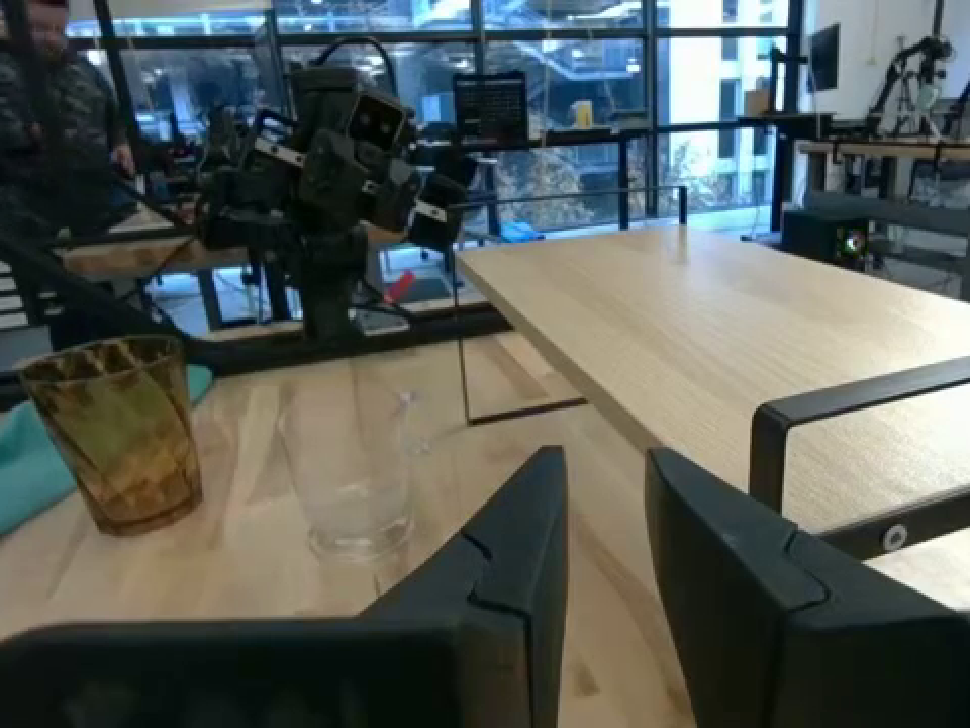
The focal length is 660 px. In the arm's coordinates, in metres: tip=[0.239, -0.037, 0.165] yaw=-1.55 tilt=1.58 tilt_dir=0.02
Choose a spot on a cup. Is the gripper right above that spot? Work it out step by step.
Cup: at (106, 387)
Going straight down, the gripper lands: below the picture
Error right in the picture ≈ -0.283 m
Error up in the picture ≈ 0.263 m
Picture right, in the arm's axes = (cos(yaw), sin(yaw)) = (cos(-1.55), sin(-1.55)) = (0.021, -1.000)
Picture up, in the arm's axes = (-sin(yaw), cos(yaw)) = (1.000, 0.021)
Move = error right × picture right + error up × picture up = -0.283 × (0.021, -1.000) + 0.263 × (1.000, 0.021) = (0.257, 0.289) m
Target = tip + move = (0.239, -0.037) + (0.257, 0.289) = (0.496, 0.252) m
Distance to move = √(0.257² + 0.289²) = 0.387 m
Lined up (within 0.02 m)? 0.387 ≥ 0.02, so no
